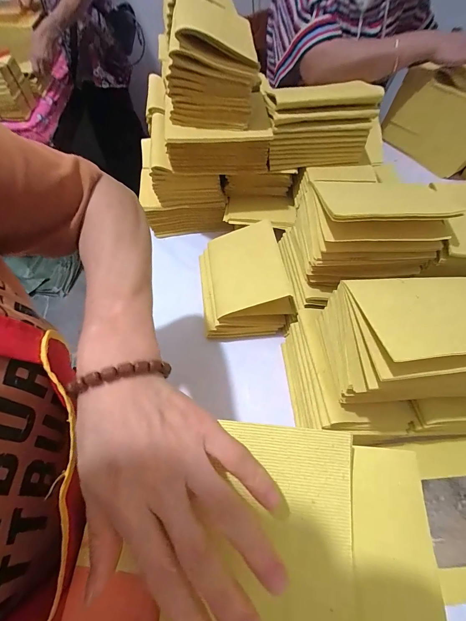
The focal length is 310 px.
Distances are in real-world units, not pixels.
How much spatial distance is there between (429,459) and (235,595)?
366 mm

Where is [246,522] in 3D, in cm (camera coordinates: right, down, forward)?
(0.7, 10.6, 15.3)

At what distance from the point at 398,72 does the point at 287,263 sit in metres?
0.594

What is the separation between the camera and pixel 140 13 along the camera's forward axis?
1440mm

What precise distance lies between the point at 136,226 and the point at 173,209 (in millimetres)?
335

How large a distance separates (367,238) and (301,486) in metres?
0.294

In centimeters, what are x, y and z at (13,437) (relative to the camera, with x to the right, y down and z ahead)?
(-13.1, 7.6, 18.2)

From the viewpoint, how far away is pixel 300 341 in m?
0.439

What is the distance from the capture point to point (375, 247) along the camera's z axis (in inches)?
15.25

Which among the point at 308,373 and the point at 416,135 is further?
the point at 416,135

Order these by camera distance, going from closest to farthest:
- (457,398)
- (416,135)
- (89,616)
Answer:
(89,616) < (457,398) < (416,135)

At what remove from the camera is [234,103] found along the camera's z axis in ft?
1.437

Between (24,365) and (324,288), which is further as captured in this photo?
(324,288)

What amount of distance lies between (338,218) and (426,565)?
0.309 metres

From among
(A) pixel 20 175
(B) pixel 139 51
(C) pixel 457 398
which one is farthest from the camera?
(B) pixel 139 51

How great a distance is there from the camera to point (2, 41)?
3.626 ft

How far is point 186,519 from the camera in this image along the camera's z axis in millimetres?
156

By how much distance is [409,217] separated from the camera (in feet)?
1.167

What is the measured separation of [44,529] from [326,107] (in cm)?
58.9

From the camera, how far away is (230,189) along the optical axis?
0.592m

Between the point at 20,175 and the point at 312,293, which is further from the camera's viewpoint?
the point at 312,293

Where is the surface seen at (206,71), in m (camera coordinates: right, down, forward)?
(-0.035, -0.313, 0.401)

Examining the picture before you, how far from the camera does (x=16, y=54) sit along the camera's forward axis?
107.5cm
